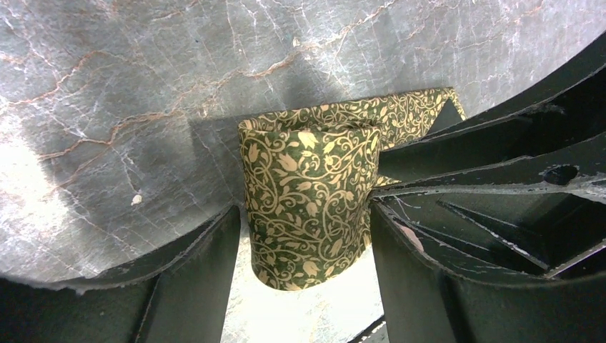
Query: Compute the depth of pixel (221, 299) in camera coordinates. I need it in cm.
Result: Estimated at 11.6cm.
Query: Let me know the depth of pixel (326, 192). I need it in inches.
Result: Maybe 4.7in.
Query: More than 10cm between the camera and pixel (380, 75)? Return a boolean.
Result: True
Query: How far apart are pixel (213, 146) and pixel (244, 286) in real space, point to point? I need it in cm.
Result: roughly 8.0cm
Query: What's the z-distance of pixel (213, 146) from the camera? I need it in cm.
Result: About 14.5cm.
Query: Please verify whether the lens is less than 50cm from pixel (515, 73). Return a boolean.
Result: True
